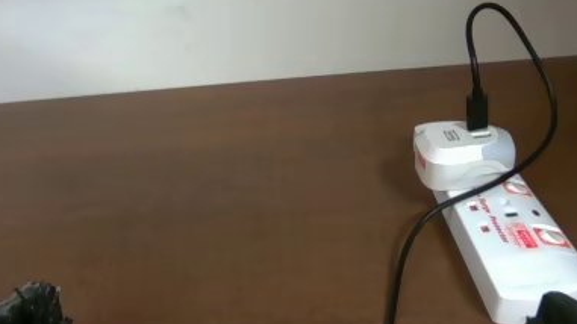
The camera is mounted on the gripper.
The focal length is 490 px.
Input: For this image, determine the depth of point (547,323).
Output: 0.091 m
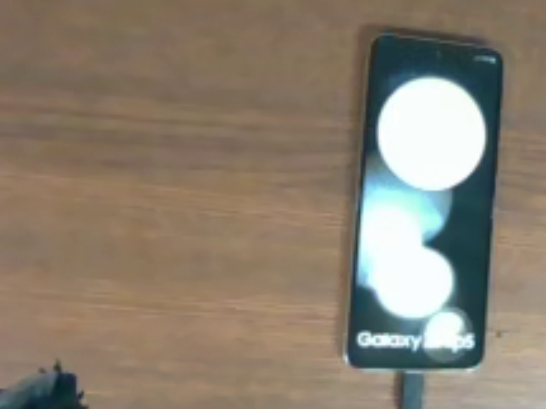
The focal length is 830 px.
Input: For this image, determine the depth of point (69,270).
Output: 0.405 m
